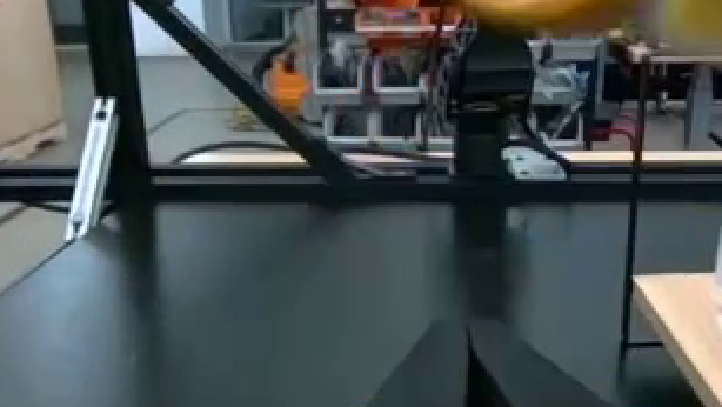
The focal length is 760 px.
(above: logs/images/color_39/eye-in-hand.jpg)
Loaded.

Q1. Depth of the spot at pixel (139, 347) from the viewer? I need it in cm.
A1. Close to 50.0 cm.

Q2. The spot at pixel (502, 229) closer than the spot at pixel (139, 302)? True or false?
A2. False

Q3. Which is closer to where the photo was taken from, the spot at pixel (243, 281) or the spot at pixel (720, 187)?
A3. I'd say the spot at pixel (243, 281).

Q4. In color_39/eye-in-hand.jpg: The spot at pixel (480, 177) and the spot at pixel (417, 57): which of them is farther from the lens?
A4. the spot at pixel (417, 57)

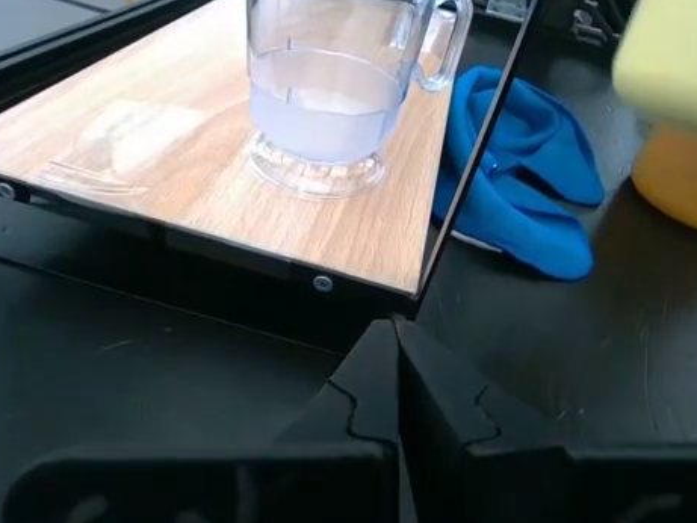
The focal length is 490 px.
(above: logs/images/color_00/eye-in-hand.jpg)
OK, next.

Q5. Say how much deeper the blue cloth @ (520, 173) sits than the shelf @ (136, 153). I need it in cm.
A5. My estimate is 13.1 cm.

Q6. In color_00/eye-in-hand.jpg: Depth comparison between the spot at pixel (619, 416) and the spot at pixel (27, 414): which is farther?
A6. It would be the spot at pixel (619, 416).

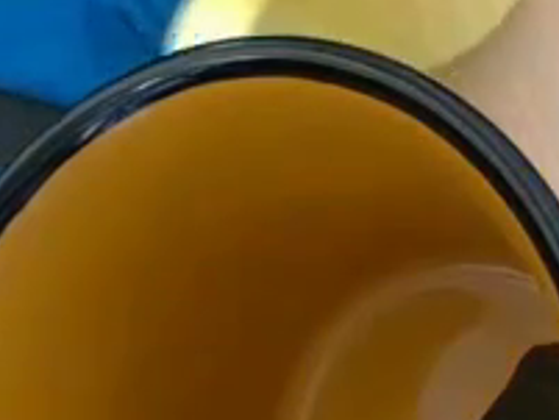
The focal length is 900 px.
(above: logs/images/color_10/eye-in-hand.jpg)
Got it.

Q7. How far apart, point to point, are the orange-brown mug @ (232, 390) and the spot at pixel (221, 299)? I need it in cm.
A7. The distance is about 1.6 cm.

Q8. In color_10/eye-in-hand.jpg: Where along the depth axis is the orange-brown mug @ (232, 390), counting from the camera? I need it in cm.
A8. Close to 14.9 cm.

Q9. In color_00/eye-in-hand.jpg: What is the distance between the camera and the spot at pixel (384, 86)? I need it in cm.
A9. Depth: 18.5 cm.

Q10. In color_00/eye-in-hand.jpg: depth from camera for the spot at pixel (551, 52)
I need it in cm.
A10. 57.7 cm or so.

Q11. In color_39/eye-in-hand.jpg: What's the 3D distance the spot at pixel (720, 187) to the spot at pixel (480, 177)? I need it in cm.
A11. I get 23.2 cm.

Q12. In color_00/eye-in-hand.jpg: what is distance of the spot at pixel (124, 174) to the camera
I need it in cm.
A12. I'd say 19.9 cm.

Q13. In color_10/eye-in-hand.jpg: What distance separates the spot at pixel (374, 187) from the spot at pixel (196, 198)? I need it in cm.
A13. My estimate is 2.5 cm.

